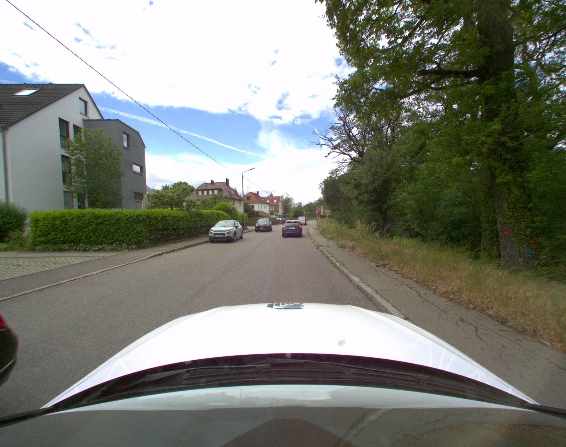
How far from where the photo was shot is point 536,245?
672 centimetres

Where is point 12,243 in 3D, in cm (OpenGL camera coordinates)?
(-1300, -93, -1064)

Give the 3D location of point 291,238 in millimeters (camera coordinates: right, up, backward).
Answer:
(718, -1173, -17802)

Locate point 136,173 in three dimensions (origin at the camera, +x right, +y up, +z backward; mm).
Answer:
(-15023, 5055, -22612)

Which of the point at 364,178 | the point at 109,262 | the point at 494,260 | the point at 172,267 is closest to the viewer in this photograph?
the point at 494,260

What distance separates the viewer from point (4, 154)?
14.2 metres

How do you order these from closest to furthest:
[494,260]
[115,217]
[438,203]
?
[494,260]
[115,217]
[438,203]

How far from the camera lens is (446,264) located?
5.08 meters

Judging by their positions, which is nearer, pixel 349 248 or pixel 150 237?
pixel 349 248

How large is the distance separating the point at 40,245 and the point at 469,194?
21232 millimetres

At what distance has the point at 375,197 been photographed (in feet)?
48.9

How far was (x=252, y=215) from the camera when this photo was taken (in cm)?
5609

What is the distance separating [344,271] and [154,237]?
33.9 feet

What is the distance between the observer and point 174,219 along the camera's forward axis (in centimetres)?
1355

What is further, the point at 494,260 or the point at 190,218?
the point at 190,218

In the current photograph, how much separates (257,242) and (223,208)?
11.2 metres

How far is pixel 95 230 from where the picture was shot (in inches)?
393

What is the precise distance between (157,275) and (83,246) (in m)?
6.60

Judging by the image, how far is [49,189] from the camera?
16.6 meters

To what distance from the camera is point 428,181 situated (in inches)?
631

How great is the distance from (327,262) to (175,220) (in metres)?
10.2

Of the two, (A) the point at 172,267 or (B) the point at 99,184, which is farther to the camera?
(B) the point at 99,184

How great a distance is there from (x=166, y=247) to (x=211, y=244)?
2779mm
